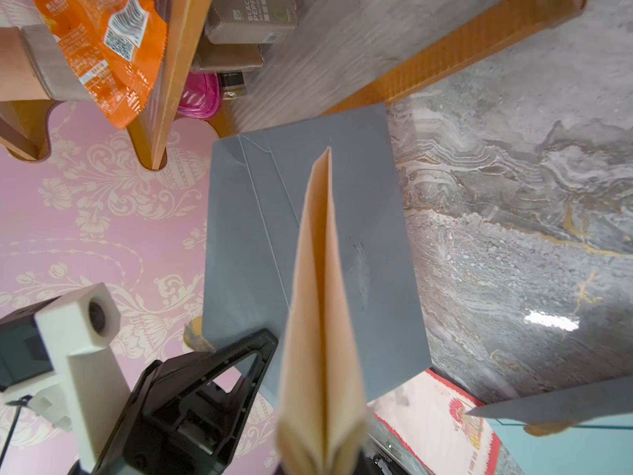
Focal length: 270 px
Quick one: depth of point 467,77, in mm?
The depth is 177 mm.

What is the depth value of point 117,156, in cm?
Point 117,156 sits about 50.2 cm away.

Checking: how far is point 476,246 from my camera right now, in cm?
About 21.0 cm.

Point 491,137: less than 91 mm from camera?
Nope.

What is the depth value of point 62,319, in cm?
Roughly 13.9 cm.

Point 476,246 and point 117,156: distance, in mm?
598 mm or so.

